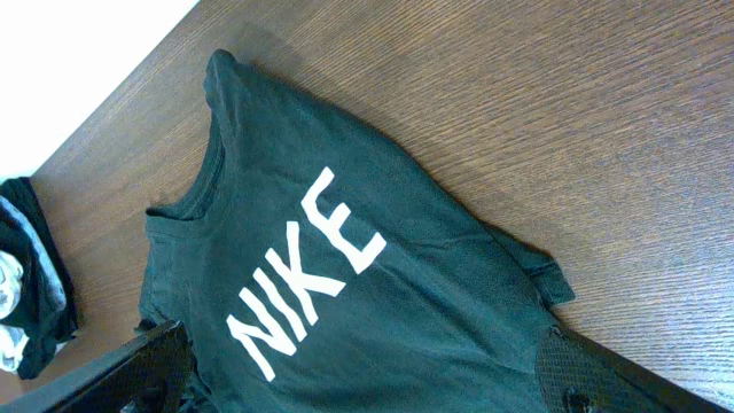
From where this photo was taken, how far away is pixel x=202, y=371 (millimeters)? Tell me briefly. The distance between the lens and pixel x=202, y=371 is 444 millimetres.
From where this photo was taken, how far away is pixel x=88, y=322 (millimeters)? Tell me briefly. The distance between the lens and pixel x=88, y=322 is 602 millimetres.
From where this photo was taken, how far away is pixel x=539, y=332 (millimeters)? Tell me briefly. The distance between the lens and pixel x=539, y=332 is 234 millimetres.
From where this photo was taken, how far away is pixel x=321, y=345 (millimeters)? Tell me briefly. The distance between the lens and pixel x=321, y=345 is 343 millimetres.
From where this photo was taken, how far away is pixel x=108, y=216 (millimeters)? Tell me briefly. The distance between the lens and pixel x=108, y=216 is 516 millimetres.
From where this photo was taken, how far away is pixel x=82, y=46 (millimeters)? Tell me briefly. The distance between the lens and pixel x=82, y=46 is 372 millimetres.
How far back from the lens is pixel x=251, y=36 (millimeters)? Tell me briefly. Relative to the camera, pixel x=251, y=36 sits at a depth of 336 millimetres.
